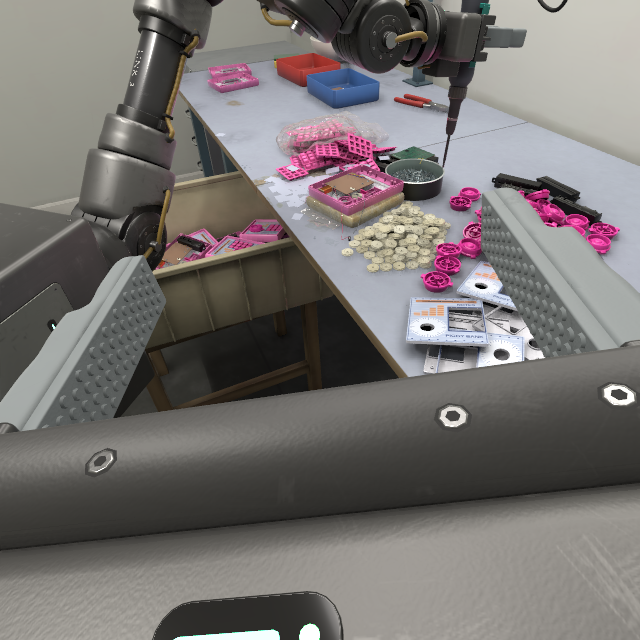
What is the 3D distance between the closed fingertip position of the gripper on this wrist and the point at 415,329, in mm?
425

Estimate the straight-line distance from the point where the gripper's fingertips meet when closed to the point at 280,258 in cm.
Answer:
87.1

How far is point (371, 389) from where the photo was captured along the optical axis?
0.07 m

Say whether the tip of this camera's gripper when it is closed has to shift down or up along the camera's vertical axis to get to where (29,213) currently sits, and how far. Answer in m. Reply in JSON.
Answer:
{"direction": "up", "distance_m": 0.098}

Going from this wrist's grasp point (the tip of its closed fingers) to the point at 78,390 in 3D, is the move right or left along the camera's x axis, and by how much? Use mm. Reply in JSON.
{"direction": "left", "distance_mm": 55}

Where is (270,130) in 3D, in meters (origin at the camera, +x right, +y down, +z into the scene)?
(-0.128, -0.492, 1.165)

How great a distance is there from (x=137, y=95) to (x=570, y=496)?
2.176ft

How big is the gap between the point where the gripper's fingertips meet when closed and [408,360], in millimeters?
417

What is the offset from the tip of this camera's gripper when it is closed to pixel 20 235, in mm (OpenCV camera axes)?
(-313, -66, 322)

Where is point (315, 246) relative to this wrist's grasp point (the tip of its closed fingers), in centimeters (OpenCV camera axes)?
(-0.5, -9.9, 59.4)

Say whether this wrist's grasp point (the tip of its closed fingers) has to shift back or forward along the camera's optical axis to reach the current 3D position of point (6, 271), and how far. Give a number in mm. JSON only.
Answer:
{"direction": "forward", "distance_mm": 276}

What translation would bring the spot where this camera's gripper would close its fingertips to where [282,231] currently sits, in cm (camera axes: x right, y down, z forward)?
(-10.3, -22.6, 111.5)

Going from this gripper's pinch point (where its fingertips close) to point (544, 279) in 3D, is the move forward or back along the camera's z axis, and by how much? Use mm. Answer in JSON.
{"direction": "back", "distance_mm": 51}

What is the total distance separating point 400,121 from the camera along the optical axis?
117.0cm

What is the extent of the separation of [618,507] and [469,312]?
1.922ft

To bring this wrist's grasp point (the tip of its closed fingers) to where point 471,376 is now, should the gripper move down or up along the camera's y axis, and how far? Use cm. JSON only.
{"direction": "down", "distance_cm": 3.1}

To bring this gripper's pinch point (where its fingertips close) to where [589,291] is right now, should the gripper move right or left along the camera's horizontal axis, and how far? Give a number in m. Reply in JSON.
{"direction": "right", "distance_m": 0.058}

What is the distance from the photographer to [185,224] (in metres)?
1.30

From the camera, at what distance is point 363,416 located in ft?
0.20

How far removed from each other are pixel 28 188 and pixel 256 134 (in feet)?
5.77
